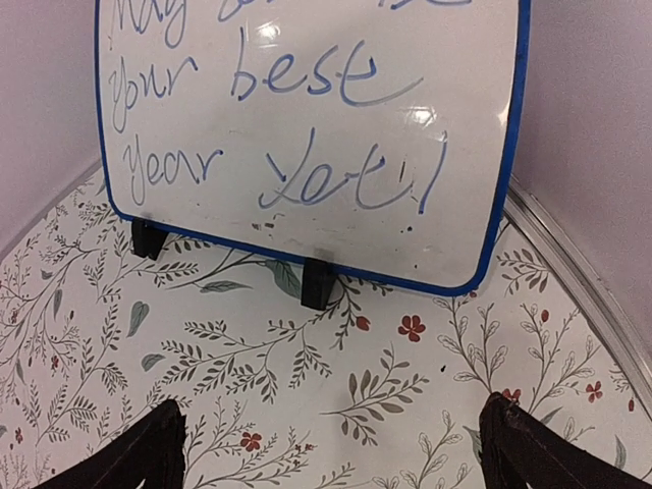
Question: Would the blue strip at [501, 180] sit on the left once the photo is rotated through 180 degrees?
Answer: yes

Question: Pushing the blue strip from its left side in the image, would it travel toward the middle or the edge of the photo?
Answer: the edge

